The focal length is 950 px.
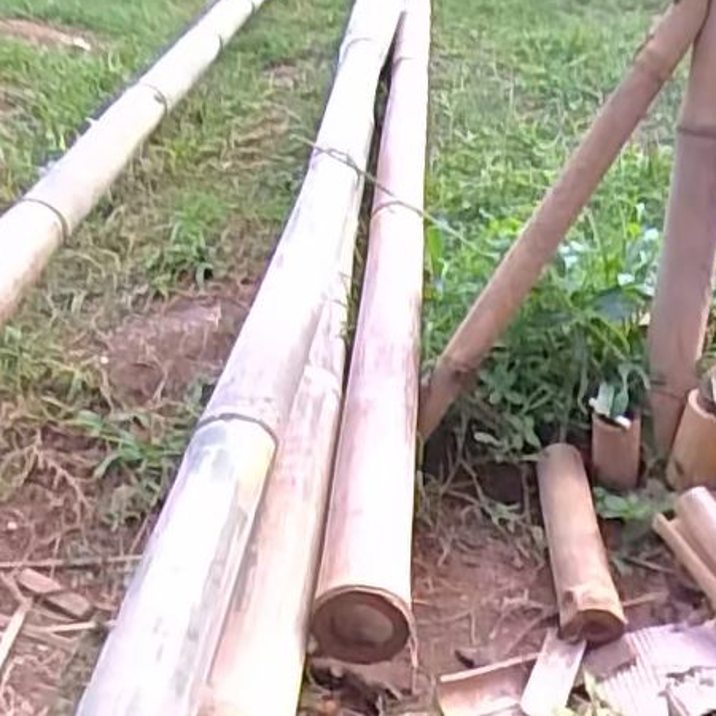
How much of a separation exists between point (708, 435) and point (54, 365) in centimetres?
73.3

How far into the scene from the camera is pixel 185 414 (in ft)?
3.524

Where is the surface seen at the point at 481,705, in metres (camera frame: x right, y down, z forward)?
(0.100, 0.281, 0.771)

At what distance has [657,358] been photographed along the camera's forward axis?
952 mm

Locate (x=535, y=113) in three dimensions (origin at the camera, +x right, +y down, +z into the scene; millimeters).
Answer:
(316, -436, 1687)

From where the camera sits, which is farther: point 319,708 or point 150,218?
point 150,218

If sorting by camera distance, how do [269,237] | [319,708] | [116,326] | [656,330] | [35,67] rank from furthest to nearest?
[35,67] → [269,237] → [116,326] → [656,330] → [319,708]

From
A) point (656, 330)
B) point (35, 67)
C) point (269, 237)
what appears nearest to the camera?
point (656, 330)

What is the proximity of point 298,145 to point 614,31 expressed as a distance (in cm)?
81.1

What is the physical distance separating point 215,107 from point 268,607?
56.40 inches

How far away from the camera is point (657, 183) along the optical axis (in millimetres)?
1380

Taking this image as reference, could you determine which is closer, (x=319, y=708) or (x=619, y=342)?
(x=319, y=708)

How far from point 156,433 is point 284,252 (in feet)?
0.834

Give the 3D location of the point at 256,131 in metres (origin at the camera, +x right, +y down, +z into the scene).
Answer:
(-0.186, -0.418, 1.764)

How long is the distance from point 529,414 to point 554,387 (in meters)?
0.064

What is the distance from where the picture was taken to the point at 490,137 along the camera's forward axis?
1620mm

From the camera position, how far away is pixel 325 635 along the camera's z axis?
0.707m

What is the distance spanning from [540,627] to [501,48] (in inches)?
59.92

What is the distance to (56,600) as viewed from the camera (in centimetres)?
88.4

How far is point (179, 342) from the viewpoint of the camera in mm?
1163

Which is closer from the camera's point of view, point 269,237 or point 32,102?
point 269,237

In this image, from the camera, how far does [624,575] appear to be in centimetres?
91.7

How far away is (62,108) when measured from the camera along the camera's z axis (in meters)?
1.821
